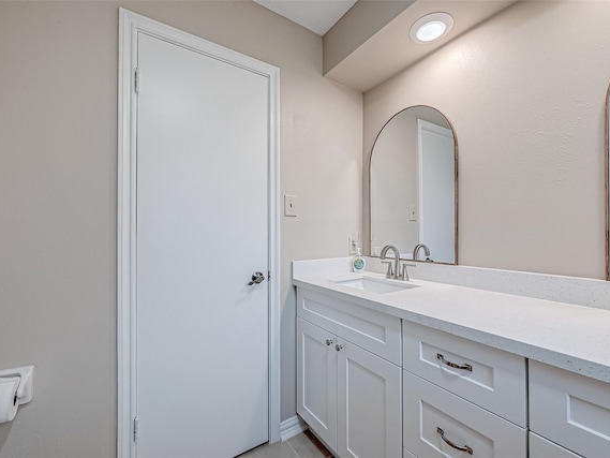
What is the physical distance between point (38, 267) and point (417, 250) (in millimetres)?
1772

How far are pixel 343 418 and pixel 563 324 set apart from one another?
1.00m

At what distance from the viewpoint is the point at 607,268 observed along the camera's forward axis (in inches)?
37.8

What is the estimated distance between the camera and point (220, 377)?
4.78 feet

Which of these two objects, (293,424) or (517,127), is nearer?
(517,127)

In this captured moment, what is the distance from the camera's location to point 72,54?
1.16m

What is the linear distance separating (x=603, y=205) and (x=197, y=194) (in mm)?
1697

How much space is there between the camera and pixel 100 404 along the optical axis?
1191 mm

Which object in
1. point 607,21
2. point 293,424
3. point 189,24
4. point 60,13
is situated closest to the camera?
point 607,21

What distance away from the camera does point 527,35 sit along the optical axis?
1169mm

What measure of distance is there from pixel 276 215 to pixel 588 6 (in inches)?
63.3

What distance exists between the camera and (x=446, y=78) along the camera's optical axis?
1.49 metres

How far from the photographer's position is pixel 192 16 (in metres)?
1.41

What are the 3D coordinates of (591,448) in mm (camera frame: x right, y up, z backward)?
(655, -502, -594)

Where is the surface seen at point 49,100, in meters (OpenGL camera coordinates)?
(-0.97, 0.49, -1.12)

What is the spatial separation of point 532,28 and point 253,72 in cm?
135

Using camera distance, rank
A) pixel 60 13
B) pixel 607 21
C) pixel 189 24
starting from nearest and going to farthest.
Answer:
pixel 607 21, pixel 60 13, pixel 189 24

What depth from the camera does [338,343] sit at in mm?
1348

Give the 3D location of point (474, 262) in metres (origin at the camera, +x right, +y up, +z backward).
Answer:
(0.87, -0.17, -1.37)

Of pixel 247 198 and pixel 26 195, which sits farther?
pixel 247 198

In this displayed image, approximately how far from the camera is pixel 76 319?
3.80ft

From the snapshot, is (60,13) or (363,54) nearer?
(60,13)

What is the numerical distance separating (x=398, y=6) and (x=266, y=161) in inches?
39.3
